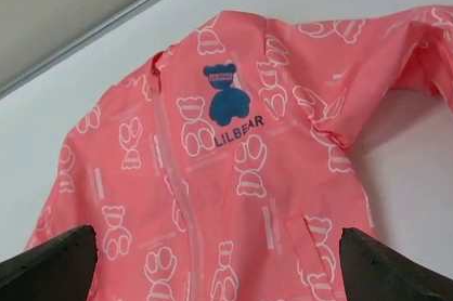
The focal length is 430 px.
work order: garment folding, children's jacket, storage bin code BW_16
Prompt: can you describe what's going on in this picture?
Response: a coral pink garment with white outline prints all over it is laid out on a pale surface. there's a dark blue bear with lettering under it on the chest, and two dark gripper fingers poke in from the bottom corners.

Prompt: Left or right: which way must the jaws travel to line up with the spot near (194, 266)?
Response: To line up with the spot near (194, 266), the gripper must shift left.

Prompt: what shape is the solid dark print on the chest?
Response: it's shaped like a teddy bear.

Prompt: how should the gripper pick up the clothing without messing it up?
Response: pinch a fold of the fabric gently and lift slowly so it doesn't snag or bunch up.

Prompt: how far ahead of the gripper tips is the dark blue bear badge near (221, 93) along its axis
Response: Moving straight along its axis, the tool tip reaches the level of the dark blue bear badge near (221, 93) after 29.0 centimeters.

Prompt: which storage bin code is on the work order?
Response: BW_16

